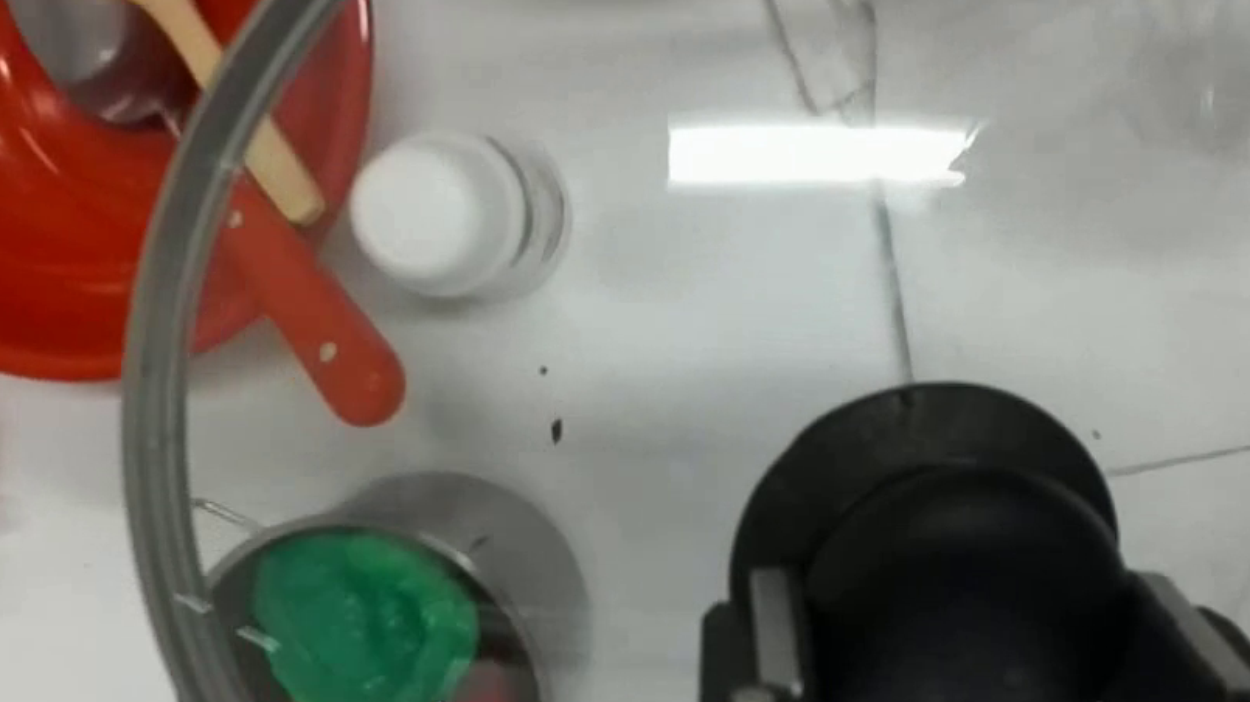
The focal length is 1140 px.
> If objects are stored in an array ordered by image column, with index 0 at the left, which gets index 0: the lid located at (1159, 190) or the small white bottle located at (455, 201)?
The small white bottle
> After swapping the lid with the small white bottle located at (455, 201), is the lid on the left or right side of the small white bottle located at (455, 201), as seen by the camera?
Left
